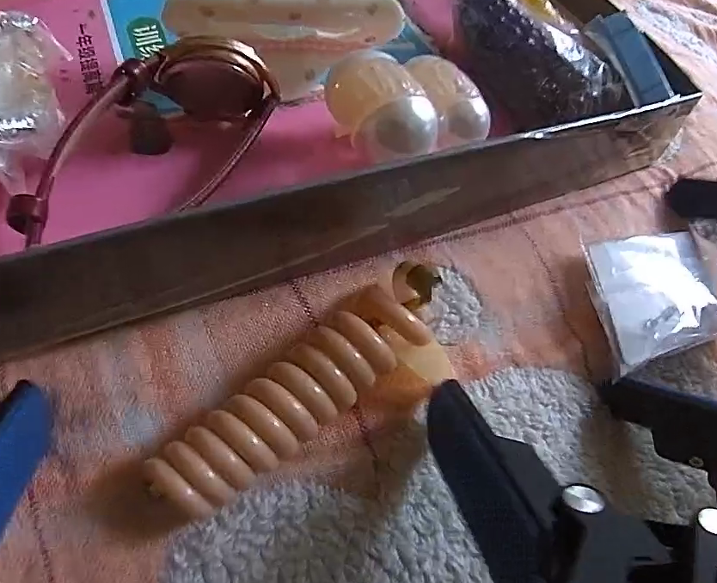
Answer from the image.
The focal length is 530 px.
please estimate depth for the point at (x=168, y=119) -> 152 mm
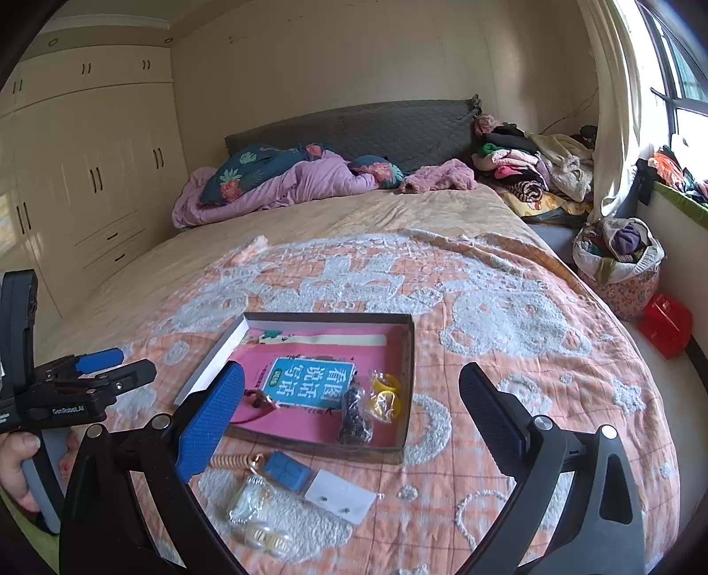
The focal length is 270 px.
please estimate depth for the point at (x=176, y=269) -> 903 mm
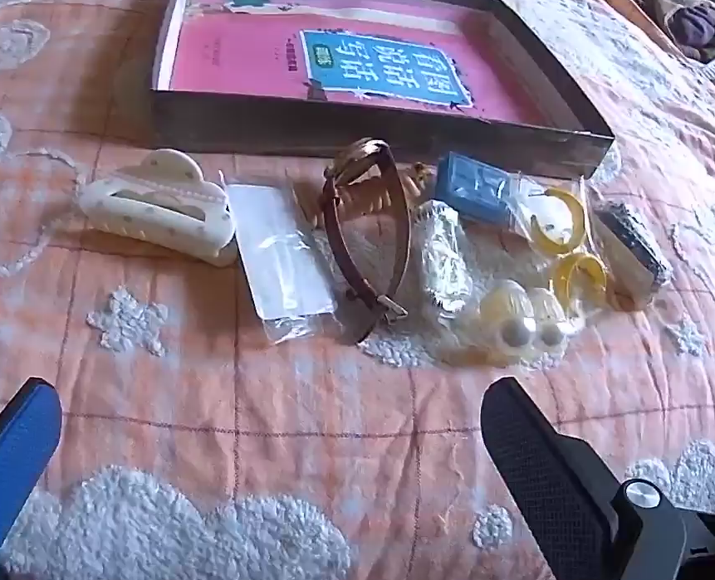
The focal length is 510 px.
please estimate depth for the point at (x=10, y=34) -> 301 mm
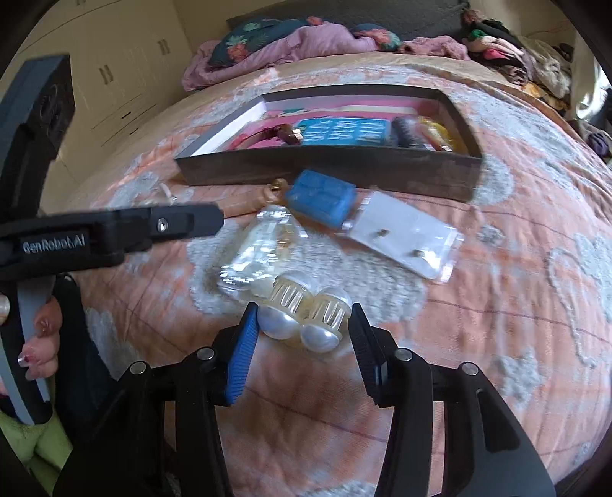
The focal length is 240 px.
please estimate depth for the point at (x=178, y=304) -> 157 mm
